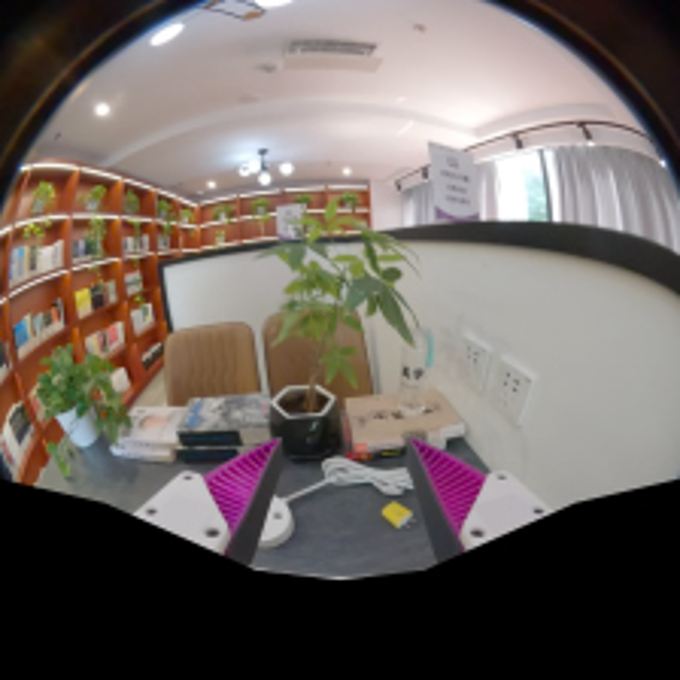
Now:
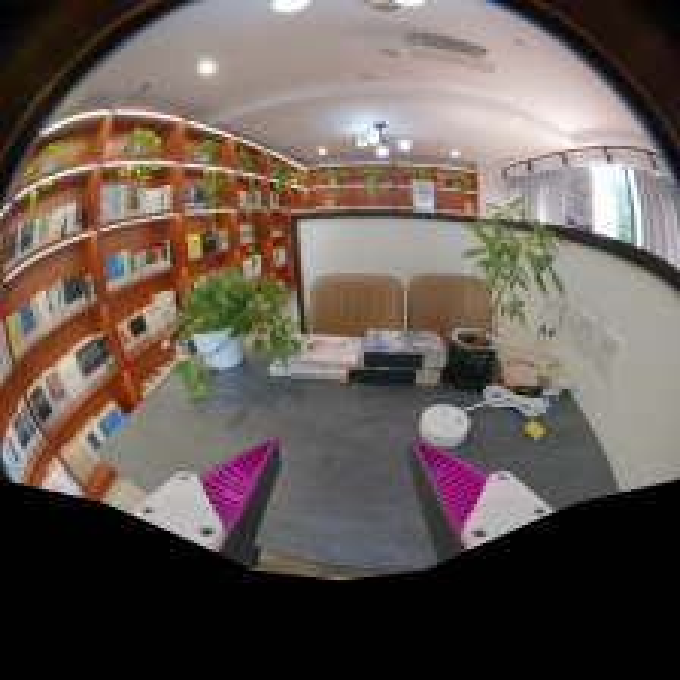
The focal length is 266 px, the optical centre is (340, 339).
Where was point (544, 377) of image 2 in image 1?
[418, 431]
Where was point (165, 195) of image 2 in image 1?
[58, 251]
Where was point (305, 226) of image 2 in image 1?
[171, 273]
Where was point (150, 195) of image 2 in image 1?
[44, 253]
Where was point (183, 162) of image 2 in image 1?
[73, 213]
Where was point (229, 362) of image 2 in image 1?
[87, 440]
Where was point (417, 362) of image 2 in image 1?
[234, 439]
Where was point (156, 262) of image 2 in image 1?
[52, 324]
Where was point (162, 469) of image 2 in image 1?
out of view
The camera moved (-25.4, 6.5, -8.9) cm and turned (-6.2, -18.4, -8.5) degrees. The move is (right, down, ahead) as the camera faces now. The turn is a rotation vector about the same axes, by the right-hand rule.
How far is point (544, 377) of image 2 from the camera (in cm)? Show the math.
In image 1: (418, 431)
Lens distortion: too large to triangulate
Estimated depth ≈ 52.6 cm
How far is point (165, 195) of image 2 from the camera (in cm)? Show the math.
In image 1: (58, 251)
Lens distortion: too large to triangulate
Estimated depth ≈ 150.7 cm
